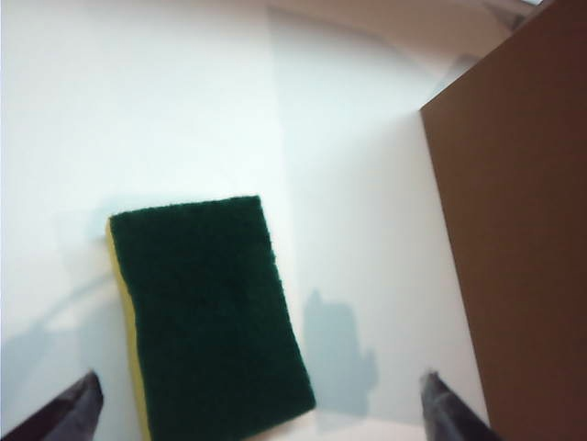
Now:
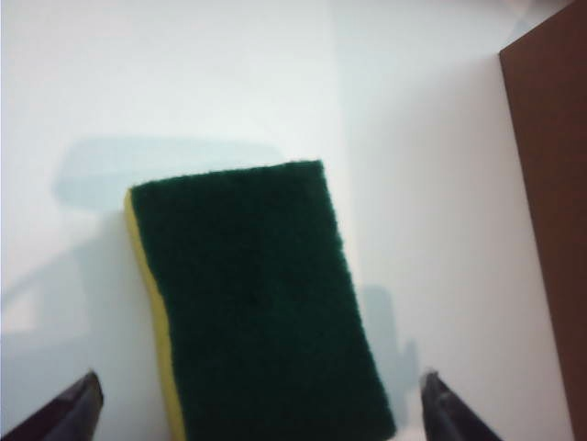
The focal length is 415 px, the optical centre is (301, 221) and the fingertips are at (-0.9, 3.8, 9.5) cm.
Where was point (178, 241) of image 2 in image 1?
[145, 256]
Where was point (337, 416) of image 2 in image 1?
[267, 392]
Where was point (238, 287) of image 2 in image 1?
[191, 291]
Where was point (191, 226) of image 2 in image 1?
[155, 245]
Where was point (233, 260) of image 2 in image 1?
[188, 271]
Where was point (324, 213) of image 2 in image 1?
[260, 235]
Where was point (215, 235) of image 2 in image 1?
[174, 252]
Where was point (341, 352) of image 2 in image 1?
[272, 342]
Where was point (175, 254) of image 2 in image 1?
[142, 265]
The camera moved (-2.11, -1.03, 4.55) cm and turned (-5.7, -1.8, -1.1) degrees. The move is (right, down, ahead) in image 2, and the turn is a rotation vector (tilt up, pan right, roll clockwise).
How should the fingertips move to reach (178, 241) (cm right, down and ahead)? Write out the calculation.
Match in image 1: (145, 256)
Lens distortion: small
Without the rotation = (145, 256) rotated by (5.7, 1.8, 1.1) degrees = (160, 212)
Disparity in y = 212 − 241 = -29 px
Pixels from centre = 212 − 221 = -9 px
Depth = (focal length × move down − pixels from centre × move ahead) / disparity = (415 × (-1.03) − (-9) × 4.55) / (-29) = (-427.45 − (-40.95)) / (-29) = -386.5 / (-29) = 13.3 cm
Right of the camera = (x − centre x) × depth / focal length = (178 − 301) × 13.3 / 415 = -3.9 cm
Down from the camera = (y − centre y) × depth / focal length = (241 − 221) × 13.3 / 415 = 0.6 cm
From the fingertips = (right, down, depth) − fingertips = (-3.9, 0.6, 13.3) − (-0.9, 3.8, 9.5) = (-3.0, -3.2, 3.8) cm
Would the fingertips close on that exact spot? no
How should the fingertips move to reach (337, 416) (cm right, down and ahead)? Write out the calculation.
Match in image 1: (267, 392)
Lens distortion: small
Without the rotation = (267, 392) rotated by (5.7, 1.8, 1.1) degrees = (278, 345)
Disparity in y = 345 − 416 = -71 px
Pixels from centre = 345 − 221 = 124 px
Depth = (focal length × move down − pixels from centre × move ahead) / disparity = (415 × (-1.03) − 124 × 4.55) / (-71) = (-427.45 − 564.2) / (-71) = -991.65 / (-71) = 14.0 cm
Right of the camera = (x − centre x) × depth / focal length = (337 − 301) × 14.0 / 415 = 1.2 cm
Down from the camera = (y − centre y) × depth / focal length = (416 − 221) × 14.0 / 415 = 6.6 cm
From the fingertips = (right, down, depth) − fingertips = (1.2, 6.6, 14.0) − (-0.9, 3.8, 9.5) = (2.1, 2.8, 4.5) cm
Would the fingertips close on that exact spot? no
